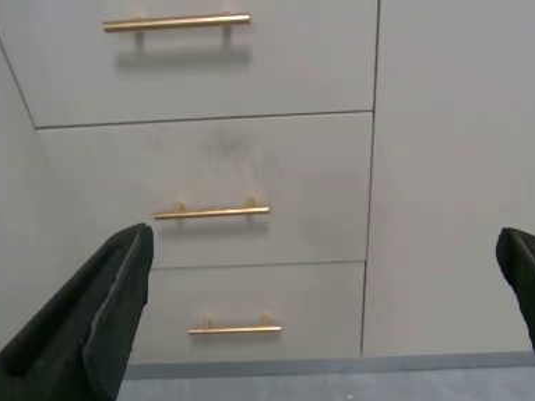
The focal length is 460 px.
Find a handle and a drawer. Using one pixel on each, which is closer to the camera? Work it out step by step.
Handle: pixel (264, 329), depth ~ 79.6 cm
Drawer: pixel (289, 63), depth ~ 52.1 cm
Compare the depths: 52.1 < 79.6
Closer: drawer
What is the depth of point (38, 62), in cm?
51.8
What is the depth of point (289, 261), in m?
0.713
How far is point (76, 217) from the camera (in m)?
0.660
